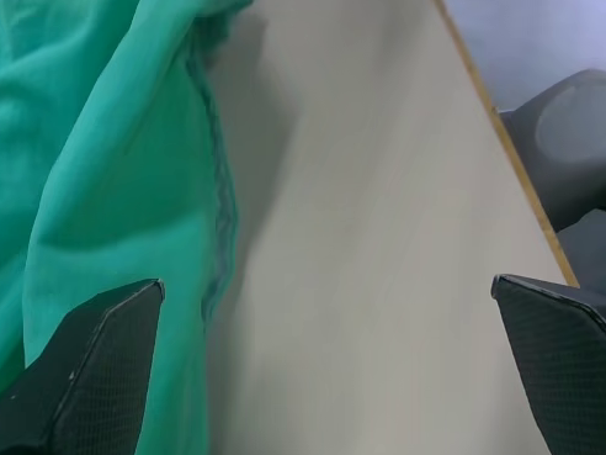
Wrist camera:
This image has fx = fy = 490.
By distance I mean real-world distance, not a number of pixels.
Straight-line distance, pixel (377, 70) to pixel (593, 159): 19.1 cm.
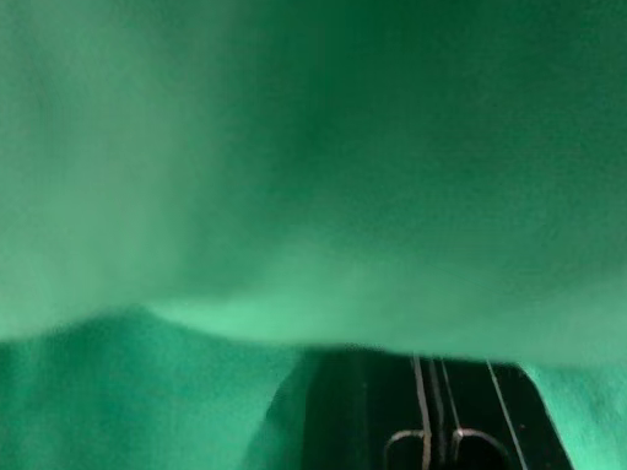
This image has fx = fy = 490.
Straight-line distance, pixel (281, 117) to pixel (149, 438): 6.3 cm.
